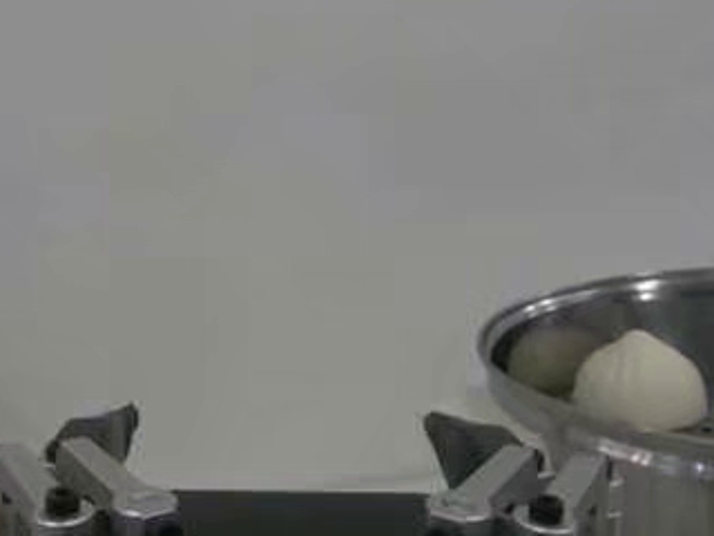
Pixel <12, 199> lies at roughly 63.9 centimeters from the camera.
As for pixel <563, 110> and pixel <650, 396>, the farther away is pixel <563, 110>.
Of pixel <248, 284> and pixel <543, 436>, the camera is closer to pixel <543, 436>.
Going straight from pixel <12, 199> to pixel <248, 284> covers 23.3 centimeters.
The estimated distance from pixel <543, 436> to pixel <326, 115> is 38.4 centimeters.
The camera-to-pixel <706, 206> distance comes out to 70.7 centimeters.
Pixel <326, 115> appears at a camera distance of 65.7 centimeters.
